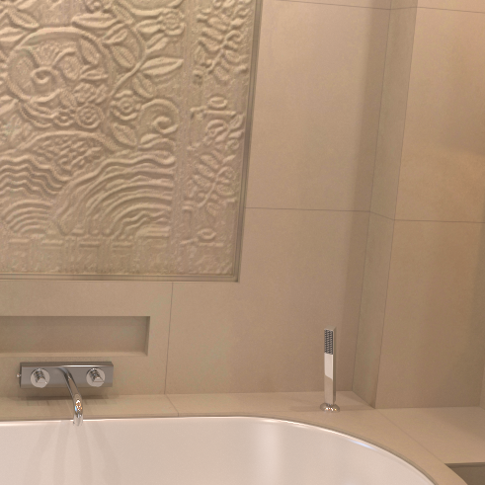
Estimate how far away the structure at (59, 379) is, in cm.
254.6
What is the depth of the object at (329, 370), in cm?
267.3
